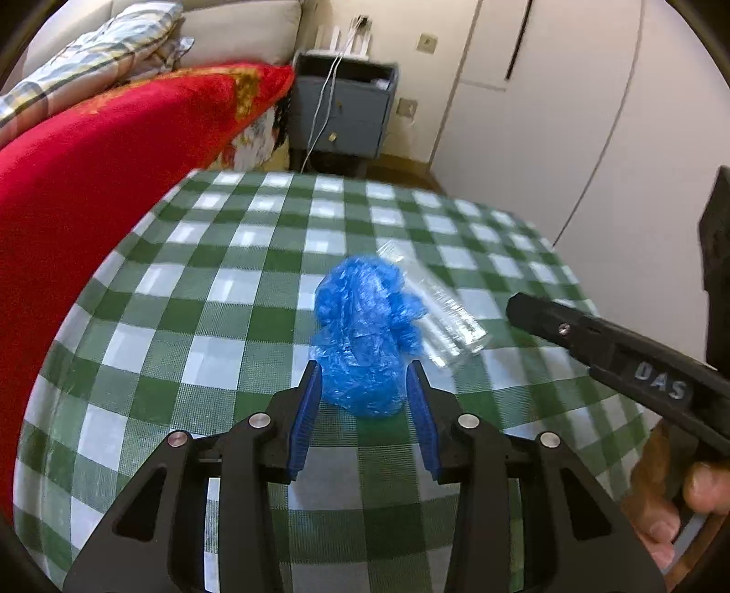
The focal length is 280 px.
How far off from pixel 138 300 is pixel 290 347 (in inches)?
4.43

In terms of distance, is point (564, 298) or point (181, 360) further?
point (564, 298)

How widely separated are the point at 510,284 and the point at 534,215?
1.584ft

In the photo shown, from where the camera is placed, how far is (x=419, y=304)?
14.7 cm

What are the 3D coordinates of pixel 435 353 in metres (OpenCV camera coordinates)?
(0.043, 0.034, 0.166)

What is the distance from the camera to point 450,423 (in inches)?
3.14

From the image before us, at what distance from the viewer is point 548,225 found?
1.752 feet

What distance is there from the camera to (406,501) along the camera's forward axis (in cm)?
10.4

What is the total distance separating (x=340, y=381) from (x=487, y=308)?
5.49 inches

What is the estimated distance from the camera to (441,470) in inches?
2.48

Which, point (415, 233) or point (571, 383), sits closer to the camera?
point (571, 383)

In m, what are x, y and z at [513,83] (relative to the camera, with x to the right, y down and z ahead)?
(0.453, -0.653, 0.575)

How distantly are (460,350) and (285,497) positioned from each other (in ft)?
0.435

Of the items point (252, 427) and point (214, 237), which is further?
point (214, 237)

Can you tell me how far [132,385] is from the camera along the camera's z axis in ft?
0.350

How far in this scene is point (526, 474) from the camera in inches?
2.41

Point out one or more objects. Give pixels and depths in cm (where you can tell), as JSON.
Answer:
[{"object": "blue wad", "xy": [365, 338], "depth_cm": 12.4}, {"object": "clear wrapper", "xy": [438, 315]}, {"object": "checked cloth", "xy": [219, 319], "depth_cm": 15.1}]

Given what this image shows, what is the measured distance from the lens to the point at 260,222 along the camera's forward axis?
8.93 inches
